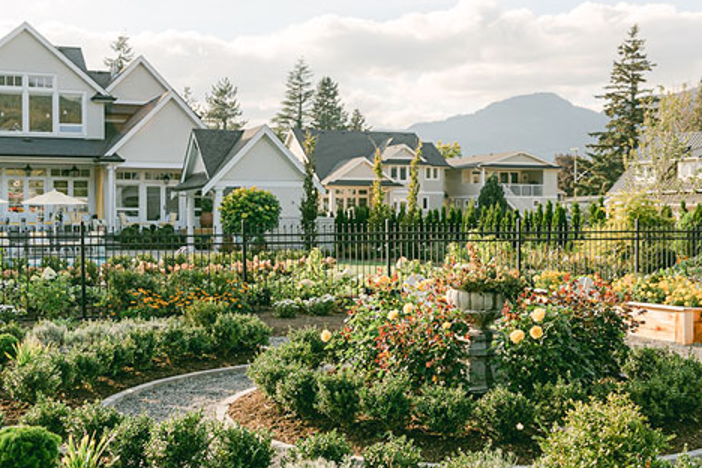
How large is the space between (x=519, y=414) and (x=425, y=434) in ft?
2.86

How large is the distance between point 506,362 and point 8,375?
493 cm

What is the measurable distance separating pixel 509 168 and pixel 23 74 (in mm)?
37649

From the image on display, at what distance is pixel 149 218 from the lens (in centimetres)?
3579

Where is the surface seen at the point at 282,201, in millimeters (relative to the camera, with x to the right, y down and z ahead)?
(-2798, -1324, 34235)

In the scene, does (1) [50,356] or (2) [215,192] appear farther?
(2) [215,192]

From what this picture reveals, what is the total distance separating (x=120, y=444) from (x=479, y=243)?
13491mm

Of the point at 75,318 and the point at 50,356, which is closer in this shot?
the point at 50,356

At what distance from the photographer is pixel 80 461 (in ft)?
18.7

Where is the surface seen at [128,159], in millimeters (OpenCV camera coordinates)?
(-9259, -3089, 34779)

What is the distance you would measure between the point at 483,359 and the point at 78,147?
2905 centimetres

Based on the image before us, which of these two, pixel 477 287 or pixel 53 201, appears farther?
pixel 53 201

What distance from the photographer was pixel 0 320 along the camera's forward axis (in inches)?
511

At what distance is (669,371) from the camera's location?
8124 mm

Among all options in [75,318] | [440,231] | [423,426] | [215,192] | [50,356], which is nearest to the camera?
[423,426]

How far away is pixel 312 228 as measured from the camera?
25.1 m

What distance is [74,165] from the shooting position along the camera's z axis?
34.3 metres

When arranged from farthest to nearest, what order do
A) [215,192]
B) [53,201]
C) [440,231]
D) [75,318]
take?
[215,192] → [53,201] → [440,231] → [75,318]

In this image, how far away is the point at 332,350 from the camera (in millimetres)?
9177

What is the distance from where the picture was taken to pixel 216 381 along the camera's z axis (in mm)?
10359

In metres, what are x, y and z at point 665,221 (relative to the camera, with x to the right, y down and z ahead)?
(8.94, -0.36, 23.70)

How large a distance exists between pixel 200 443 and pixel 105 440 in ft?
2.38

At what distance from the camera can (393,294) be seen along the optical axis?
28.5 ft
